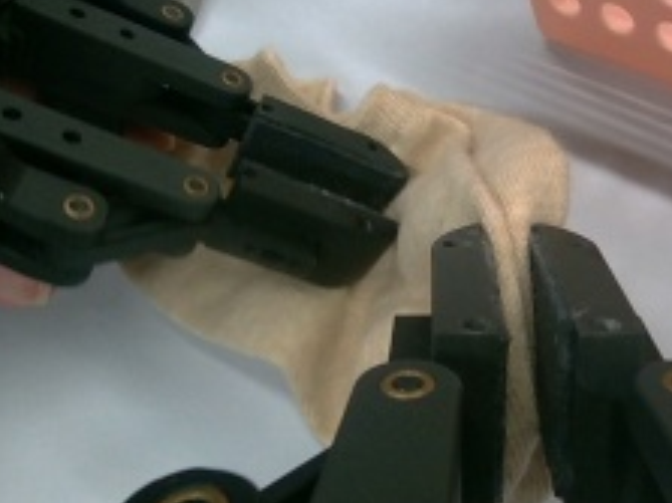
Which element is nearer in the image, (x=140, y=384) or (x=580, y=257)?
(x=580, y=257)

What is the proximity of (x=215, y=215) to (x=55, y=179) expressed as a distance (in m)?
0.030

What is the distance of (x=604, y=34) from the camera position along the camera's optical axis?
158 mm

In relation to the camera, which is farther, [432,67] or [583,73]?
[432,67]

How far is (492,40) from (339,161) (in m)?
0.070

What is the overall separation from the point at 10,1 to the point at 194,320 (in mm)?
85

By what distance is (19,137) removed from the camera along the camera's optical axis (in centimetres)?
12.8

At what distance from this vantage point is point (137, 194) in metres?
0.135

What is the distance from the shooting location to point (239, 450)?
17.3 cm

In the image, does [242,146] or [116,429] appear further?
[116,429]

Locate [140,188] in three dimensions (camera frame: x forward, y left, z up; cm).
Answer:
(13.4, 3.6, 1.2)

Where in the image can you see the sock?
[483,158]

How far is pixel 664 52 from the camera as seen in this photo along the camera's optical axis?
0.148m

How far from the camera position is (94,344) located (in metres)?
0.205

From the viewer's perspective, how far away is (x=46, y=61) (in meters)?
0.157

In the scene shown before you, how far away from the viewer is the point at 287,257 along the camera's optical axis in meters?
0.153

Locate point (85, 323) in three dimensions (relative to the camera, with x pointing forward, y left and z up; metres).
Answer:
(0.209, 0.072, -0.021)
